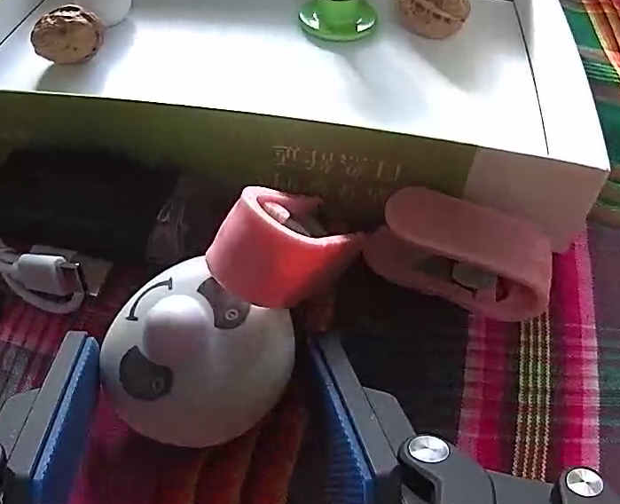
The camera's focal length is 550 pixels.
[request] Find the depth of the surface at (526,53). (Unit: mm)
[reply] About 204 millimetres.
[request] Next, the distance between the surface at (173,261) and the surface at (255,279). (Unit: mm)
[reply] About 38 millimetres.
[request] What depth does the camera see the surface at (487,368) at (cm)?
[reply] About 13.2 centimetres.
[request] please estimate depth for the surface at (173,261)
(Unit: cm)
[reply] About 14.0 centimetres.
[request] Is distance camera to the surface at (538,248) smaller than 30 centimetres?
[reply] Yes.
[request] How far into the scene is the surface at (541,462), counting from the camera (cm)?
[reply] About 11.7 centimetres.
